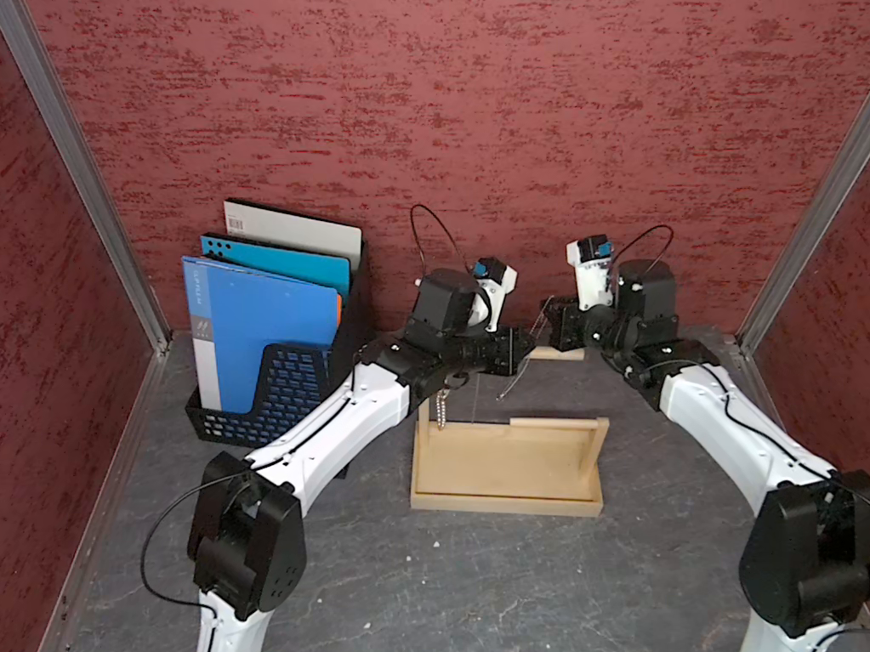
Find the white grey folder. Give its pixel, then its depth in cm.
(289, 231), 99.7 cm
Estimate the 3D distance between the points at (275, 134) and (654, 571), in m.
0.880
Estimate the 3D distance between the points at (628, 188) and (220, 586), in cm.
85.6
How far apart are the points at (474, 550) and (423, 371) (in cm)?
40.7
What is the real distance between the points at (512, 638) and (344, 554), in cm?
27.6
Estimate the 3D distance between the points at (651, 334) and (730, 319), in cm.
64.8
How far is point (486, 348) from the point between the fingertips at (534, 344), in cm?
12.0
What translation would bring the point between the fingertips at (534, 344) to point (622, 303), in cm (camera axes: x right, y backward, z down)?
7.9, 13.5, -3.7
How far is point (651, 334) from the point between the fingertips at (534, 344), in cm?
18.3
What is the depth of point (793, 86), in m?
0.889
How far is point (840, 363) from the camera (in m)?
1.009
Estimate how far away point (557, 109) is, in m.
0.905
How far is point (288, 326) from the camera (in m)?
0.877
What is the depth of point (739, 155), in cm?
97.1
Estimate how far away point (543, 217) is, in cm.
105.6
